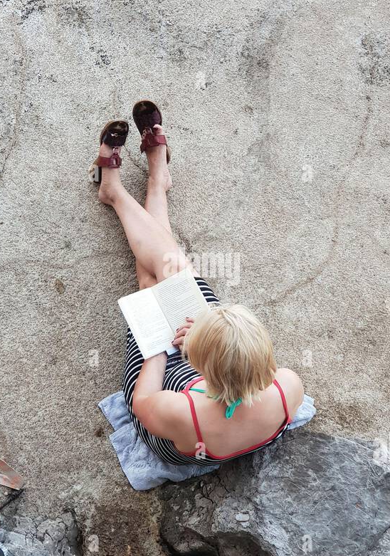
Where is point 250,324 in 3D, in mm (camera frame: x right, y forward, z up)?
(179, 2425, -152)

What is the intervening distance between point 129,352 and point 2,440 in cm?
66

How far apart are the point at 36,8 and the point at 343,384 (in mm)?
2340

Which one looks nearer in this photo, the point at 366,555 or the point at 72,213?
the point at 366,555

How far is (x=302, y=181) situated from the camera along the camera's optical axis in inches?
143

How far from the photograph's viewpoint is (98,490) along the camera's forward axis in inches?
123

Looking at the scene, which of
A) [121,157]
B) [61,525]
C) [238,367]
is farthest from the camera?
[121,157]

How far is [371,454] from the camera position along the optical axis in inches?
118

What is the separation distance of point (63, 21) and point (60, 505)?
230cm

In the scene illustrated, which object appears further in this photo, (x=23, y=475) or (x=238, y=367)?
(x=23, y=475)

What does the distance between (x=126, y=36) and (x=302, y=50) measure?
88cm

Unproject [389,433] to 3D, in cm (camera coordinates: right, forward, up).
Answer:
(85, 326, -68)

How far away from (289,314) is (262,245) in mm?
349

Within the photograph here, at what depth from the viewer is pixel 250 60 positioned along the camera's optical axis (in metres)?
3.77

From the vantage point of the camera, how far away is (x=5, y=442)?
10.4 feet

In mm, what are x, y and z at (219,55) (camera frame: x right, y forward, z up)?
(122, 3759, 1100)

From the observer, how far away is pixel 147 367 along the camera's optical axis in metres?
2.94

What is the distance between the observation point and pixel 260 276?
3.49 metres

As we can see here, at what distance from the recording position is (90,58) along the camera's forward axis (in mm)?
3696

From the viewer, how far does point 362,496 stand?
2.84 metres

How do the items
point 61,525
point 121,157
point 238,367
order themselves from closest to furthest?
1. point 238,367
2. point 61,525
3. point 121,157

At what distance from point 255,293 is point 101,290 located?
2.32 feet
